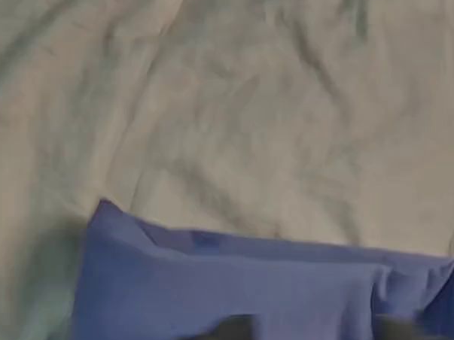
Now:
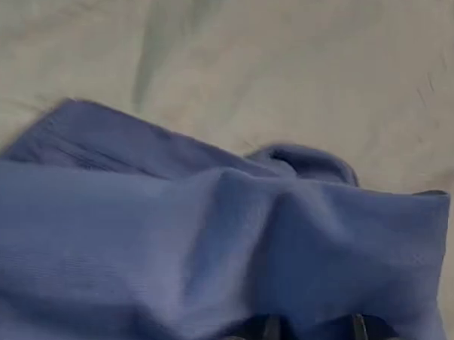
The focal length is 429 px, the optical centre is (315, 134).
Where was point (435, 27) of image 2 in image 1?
out of view
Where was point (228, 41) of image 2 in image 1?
out of view
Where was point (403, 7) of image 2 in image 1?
out of view
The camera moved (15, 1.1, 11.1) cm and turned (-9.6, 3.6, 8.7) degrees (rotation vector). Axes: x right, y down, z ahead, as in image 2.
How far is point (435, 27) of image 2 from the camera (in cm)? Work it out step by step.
Same point in image 1: out of view, so can't triangulate
Depth ~ 25.0 cm
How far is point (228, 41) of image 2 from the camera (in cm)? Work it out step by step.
Same point in image 1: out of view, so can't triangulate
Depth ~ 18.4 cm
